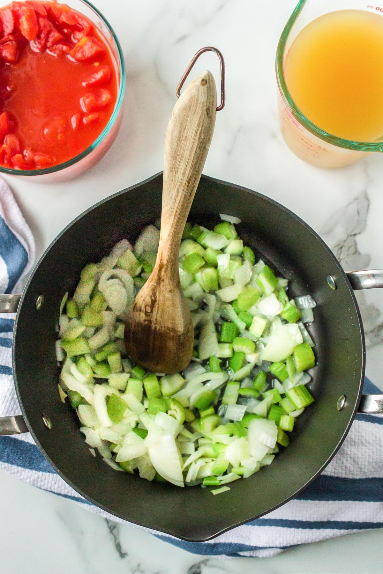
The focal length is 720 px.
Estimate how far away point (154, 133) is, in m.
0.69
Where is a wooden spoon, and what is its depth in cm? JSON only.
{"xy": [162, 289], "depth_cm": 60.1}
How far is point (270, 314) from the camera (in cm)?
66.6
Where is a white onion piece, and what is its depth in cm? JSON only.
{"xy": [167, 459], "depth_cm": 62.3}
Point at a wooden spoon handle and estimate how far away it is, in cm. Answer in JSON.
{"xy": [184, 162], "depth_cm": 50.1}
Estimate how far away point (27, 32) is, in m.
0.63
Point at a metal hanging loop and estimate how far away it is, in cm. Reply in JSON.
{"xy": [192, 64], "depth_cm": 52.7}
